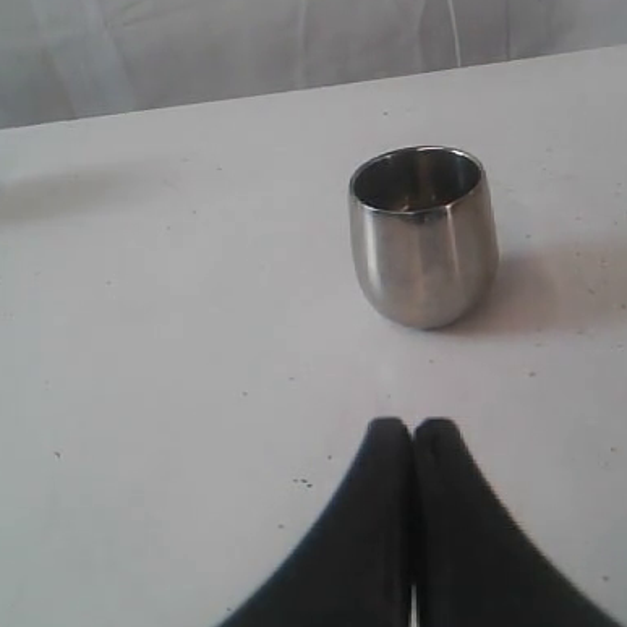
Operator: gripper aperture needed for the cup (m)?
Robot: 0.069
Operator: Estimate the distance between the camera and the cup. I need it in m.
Robot: 0.361
